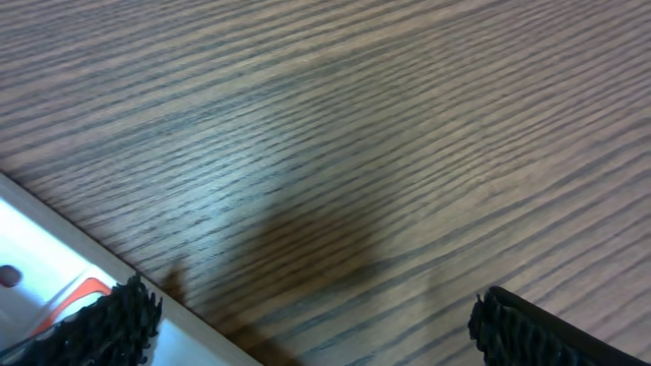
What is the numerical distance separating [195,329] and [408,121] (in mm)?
115

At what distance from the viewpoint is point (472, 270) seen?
0.459ft

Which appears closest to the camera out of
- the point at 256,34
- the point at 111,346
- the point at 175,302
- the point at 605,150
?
the point at 111,346

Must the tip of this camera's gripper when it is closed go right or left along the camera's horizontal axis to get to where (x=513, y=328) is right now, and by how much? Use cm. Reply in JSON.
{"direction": "right", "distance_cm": 4.4}

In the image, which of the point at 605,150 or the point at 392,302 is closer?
the point at 392,302

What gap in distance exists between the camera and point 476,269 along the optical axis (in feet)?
0.461

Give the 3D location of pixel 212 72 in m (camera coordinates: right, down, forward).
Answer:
(-0.045, -0.044, 0.133)

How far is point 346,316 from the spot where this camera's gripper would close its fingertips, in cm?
4.0

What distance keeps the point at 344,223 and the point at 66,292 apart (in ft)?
0.305

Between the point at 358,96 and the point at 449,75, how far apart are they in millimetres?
45

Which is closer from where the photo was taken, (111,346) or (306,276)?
(111,346)

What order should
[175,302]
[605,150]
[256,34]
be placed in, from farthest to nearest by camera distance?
1. [605,150]
2. [256,34]
3. [175,302]

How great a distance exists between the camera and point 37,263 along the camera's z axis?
3.76 inches

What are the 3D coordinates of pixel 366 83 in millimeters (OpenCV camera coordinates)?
(19, -42, 143)

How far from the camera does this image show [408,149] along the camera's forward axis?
0.142 metres

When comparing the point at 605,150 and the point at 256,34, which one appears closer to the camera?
the point at 256,34

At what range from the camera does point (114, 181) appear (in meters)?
0.122

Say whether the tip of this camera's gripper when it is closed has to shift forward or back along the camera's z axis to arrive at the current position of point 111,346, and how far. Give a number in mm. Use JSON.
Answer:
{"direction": "back", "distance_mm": 17}

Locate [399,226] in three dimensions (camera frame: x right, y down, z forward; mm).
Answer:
(32, 19, 137)

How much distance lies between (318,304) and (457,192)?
7.5cm

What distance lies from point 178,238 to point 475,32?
160 millimetres

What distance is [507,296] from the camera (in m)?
0.084

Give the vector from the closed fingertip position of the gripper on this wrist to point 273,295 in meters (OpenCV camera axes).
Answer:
(-0.019, 0.009, 0.031)

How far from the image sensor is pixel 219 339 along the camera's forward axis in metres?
0.116

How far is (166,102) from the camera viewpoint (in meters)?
0.129

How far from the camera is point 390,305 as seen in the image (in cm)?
13.2
